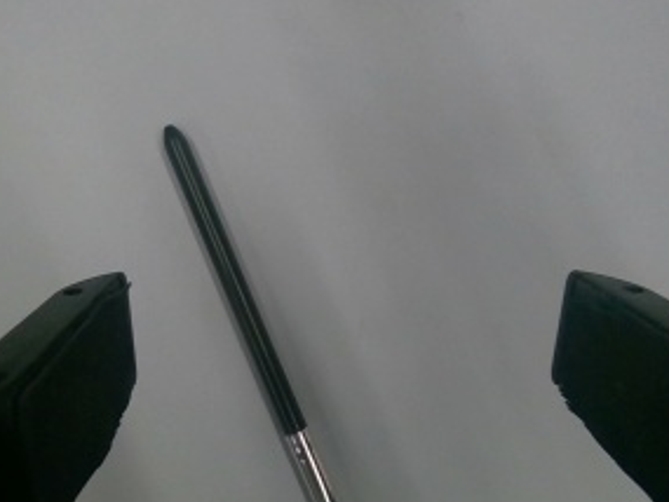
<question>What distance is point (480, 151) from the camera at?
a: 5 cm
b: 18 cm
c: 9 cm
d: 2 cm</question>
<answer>b</answer>
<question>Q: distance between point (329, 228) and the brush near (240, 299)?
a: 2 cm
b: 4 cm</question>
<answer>b</answer>
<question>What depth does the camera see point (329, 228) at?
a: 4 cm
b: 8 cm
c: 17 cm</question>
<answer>c</answer>
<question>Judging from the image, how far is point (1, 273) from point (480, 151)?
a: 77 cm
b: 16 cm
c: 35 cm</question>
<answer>b</answer>
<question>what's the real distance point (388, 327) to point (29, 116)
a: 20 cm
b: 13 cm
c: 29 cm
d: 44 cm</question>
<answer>b</answer>
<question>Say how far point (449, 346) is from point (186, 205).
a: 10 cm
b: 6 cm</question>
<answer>a</answer>
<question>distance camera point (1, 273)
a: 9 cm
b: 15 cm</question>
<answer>b</answer>
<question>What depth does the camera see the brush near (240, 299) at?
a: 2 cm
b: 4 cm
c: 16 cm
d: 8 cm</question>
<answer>c</answer>
